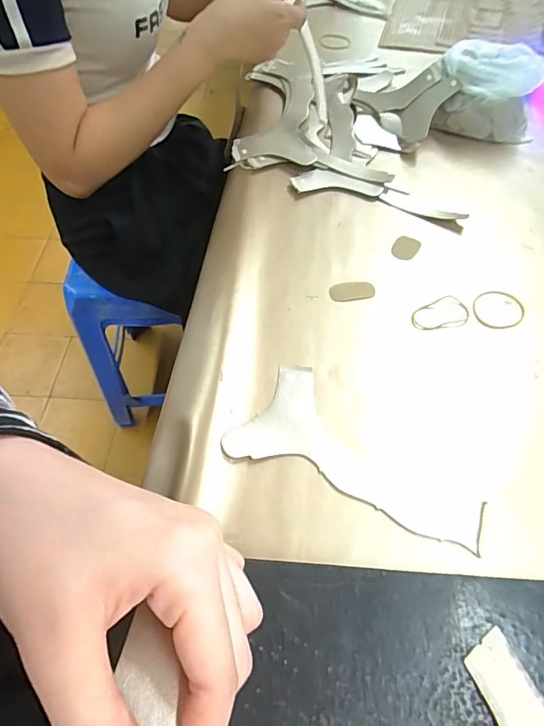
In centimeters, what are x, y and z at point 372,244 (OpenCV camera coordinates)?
(10.0, -11.8, 44.9)

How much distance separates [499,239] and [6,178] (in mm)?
1697

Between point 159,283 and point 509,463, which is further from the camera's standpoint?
point 159,283

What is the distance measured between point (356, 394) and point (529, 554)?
0.519 feet

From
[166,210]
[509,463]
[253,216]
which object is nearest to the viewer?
[509,463]

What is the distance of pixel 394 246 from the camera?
1.467 feet

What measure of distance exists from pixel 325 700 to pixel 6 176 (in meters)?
1.848

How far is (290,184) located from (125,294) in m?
0.382

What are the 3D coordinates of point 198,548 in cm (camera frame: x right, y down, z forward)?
(-2.5, 6.2, 15.2)

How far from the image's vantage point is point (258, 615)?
0.610 feet

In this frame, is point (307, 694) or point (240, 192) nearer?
point (307, 694)

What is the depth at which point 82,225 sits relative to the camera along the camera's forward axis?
635mm

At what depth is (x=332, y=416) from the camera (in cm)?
35.7

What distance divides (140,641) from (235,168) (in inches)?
19.21

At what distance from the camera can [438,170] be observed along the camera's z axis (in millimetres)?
505

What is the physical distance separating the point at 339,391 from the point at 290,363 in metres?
0.047

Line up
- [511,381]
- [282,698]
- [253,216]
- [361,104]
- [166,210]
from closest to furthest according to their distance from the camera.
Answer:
[282,698], [511,381], [253,216], [361,104], [166,210]

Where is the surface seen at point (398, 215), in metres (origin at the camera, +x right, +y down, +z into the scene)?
(0.132, -0.154, 0.473)

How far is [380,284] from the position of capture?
0.422m

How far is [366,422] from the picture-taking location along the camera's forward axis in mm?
354

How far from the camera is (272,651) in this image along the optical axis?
10.03 inches

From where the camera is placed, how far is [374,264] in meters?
0.432
